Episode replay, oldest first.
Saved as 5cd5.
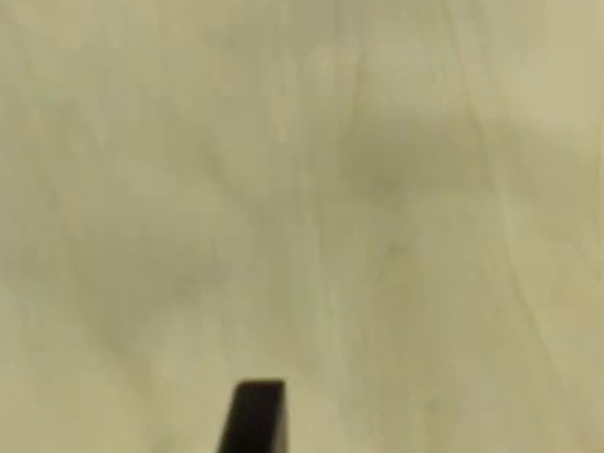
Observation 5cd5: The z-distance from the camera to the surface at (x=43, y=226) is 52 cm.
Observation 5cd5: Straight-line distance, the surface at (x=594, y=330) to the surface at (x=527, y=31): 14 cm.
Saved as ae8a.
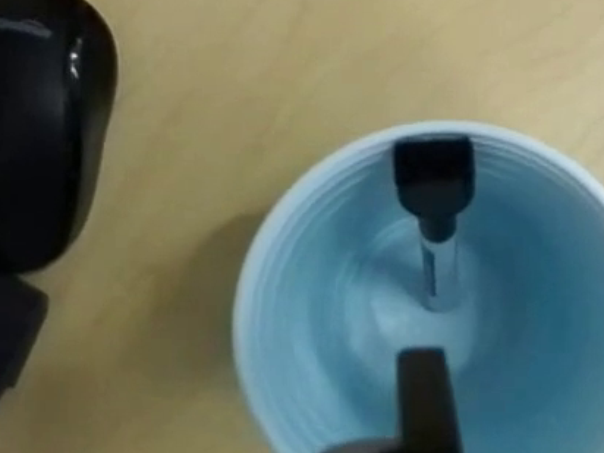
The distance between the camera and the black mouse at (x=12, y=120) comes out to 35 cm.
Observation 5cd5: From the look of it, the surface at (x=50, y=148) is 51 cm from the camera.
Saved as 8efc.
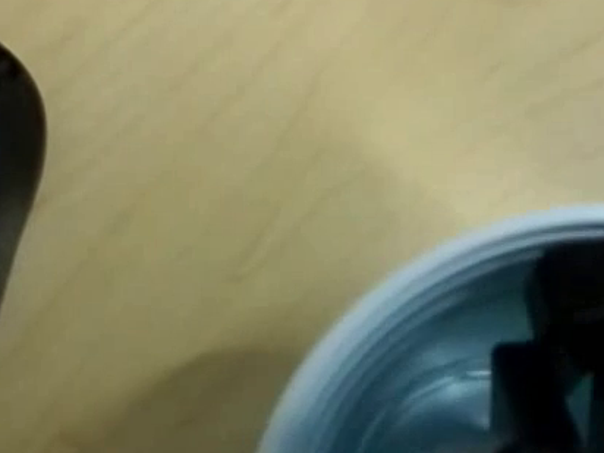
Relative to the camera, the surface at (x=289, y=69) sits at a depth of 27 cm.
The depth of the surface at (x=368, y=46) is 27 cm.
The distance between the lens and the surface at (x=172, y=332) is 26 cm.
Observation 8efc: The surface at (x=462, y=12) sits 27 cm from the camera.
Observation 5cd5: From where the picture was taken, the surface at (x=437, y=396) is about 51 cm away.
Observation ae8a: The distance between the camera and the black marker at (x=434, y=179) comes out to 24 cm.
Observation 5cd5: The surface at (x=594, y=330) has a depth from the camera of 49 cm.
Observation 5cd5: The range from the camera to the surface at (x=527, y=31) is 45 cm.
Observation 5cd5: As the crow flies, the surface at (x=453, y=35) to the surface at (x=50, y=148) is 19 cm.
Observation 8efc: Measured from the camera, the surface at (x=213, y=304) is 26 cm away.
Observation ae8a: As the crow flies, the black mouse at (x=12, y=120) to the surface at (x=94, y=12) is 4 cm.
